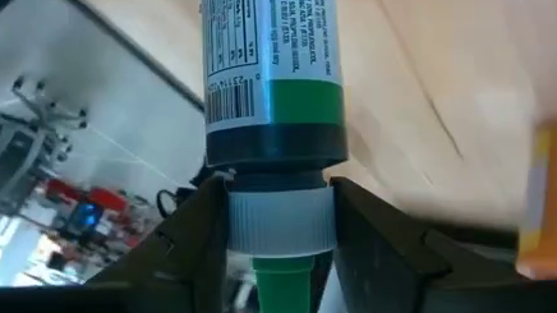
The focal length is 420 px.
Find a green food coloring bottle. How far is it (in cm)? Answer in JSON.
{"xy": [268, 17], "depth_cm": 9.2}
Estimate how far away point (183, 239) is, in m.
0.073
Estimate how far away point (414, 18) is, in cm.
18.6
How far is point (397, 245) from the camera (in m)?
0.073
